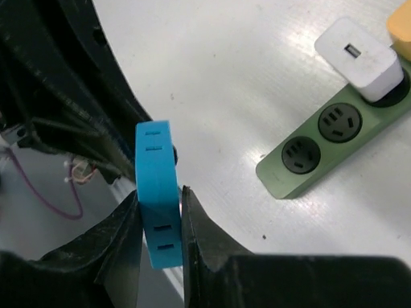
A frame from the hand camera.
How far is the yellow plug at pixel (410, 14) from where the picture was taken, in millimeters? 217 mm
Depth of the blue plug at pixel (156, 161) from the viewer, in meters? 0.137 m
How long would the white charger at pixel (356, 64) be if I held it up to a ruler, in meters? 0.071 m
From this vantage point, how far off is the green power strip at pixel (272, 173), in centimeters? 32.1 cm
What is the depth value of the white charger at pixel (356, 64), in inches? 8.9 in
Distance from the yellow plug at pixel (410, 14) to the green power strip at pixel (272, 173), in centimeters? 16.8 cm
